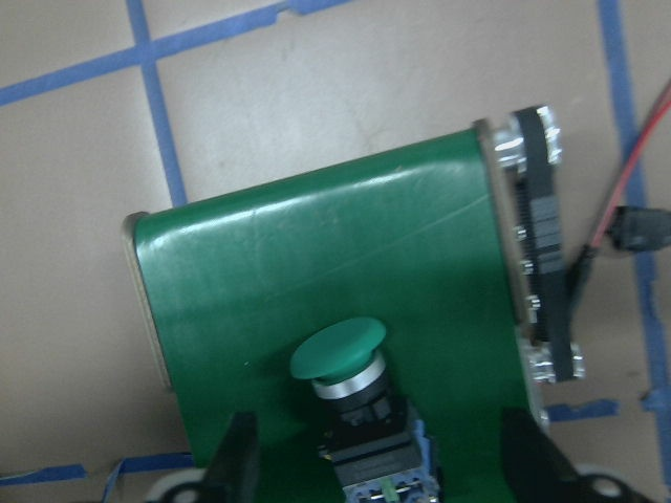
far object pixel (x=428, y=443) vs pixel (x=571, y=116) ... pixel (x=571, y=116)
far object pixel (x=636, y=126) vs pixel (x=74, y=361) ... pixel (x=74, y=361)
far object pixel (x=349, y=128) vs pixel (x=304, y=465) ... pixel (x=349, y=128)
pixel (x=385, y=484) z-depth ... 18.0 cm
